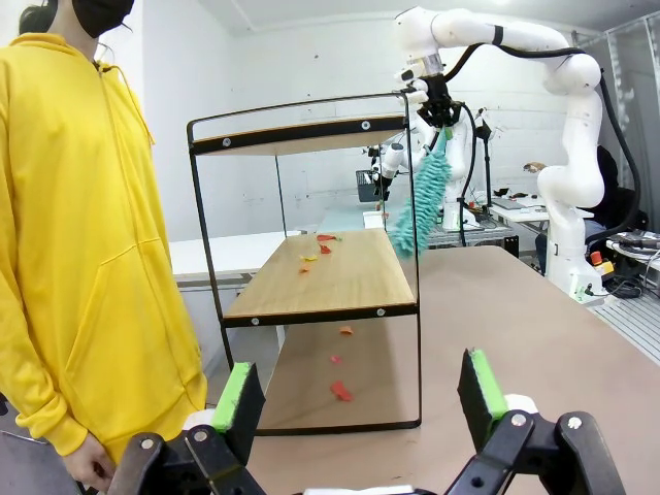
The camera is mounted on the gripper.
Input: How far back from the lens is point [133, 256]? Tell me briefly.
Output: About 51.5 centimetres.
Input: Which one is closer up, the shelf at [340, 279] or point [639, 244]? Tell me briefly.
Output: The shelf at [340, 279], I think.
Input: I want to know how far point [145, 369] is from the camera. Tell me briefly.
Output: The depth is 50.7 centimetres.
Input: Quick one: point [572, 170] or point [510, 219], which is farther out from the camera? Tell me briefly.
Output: Point [510, 219] lies farther out.
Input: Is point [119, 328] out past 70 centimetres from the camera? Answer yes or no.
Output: no
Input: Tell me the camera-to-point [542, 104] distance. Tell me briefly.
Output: 341.5 centimetres or so.
